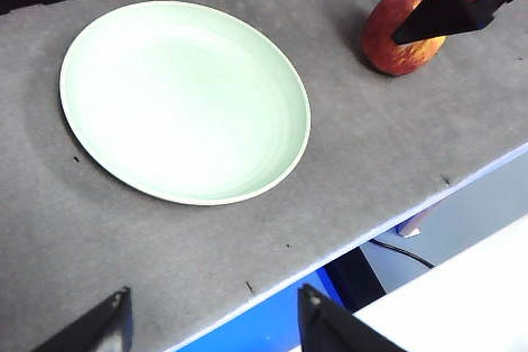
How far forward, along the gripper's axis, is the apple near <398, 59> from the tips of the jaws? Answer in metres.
0.372 m

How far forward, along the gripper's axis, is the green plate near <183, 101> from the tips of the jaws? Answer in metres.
0.308 m

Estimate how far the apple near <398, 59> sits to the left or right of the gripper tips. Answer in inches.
6.6 in to the right

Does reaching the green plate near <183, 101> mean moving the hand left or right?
Left

